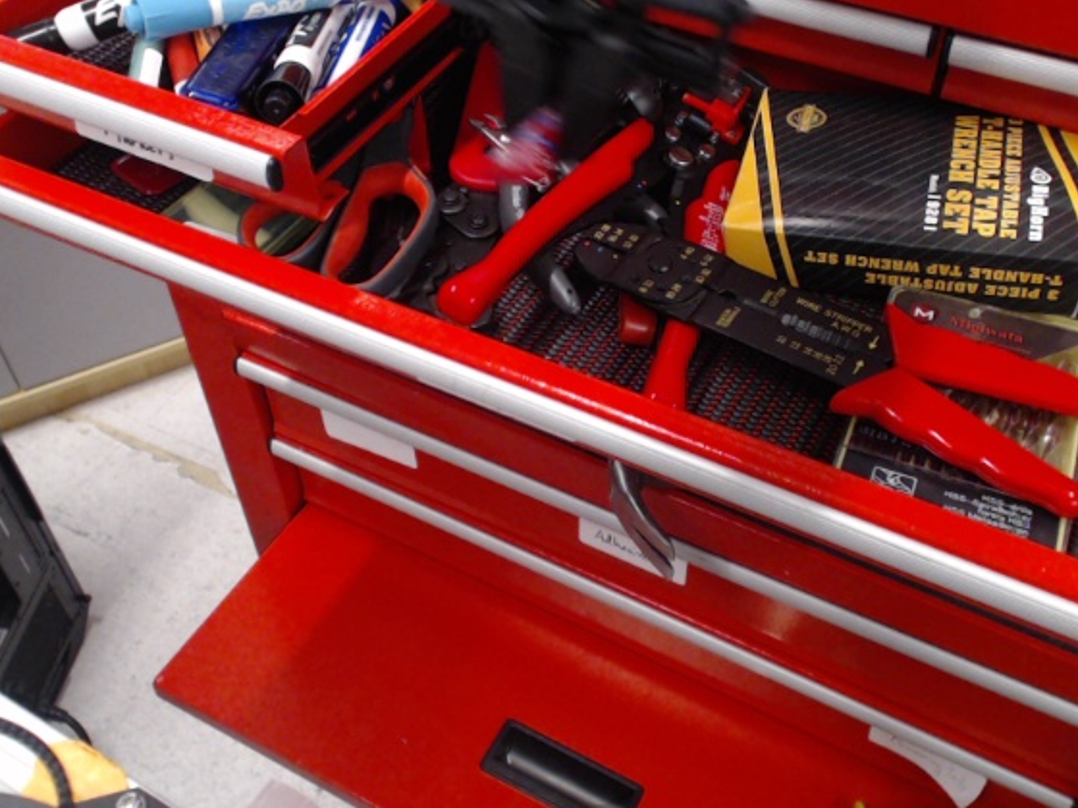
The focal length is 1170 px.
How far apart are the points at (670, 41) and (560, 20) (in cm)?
3.4
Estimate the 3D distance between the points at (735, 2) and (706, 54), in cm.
1.8
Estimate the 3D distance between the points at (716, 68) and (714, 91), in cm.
0.8
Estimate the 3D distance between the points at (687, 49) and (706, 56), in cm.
0.7
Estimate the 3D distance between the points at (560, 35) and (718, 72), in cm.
5.1
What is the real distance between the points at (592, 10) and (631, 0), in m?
0.025
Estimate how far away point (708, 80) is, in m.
0.358
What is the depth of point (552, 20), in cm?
36.1
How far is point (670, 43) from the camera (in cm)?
36.0
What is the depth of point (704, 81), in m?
0.359
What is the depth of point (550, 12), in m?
0.360
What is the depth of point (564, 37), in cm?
36.4
